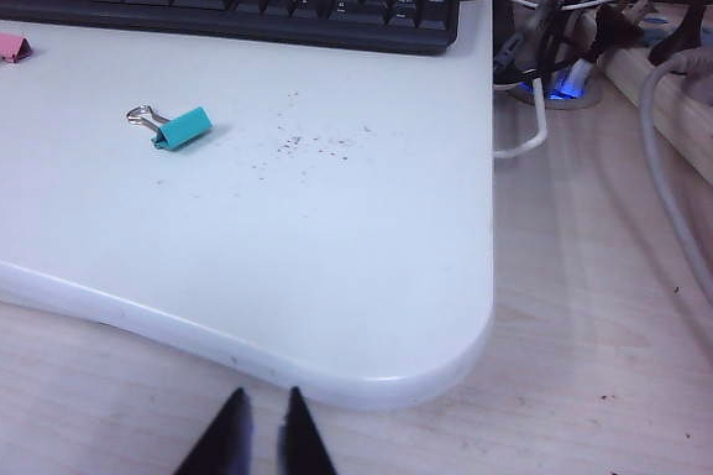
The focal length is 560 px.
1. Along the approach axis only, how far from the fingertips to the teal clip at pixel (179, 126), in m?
Close to 0.182 m.
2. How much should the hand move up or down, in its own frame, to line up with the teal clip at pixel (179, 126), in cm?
It's 4.1 cm down.
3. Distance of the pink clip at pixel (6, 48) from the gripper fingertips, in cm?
33.4 cm from the fingertips.
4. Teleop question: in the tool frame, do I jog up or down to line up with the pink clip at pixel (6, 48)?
It's down in the gripper's frame.
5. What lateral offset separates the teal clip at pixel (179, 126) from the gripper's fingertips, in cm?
Just about 6.5 cm to the left.
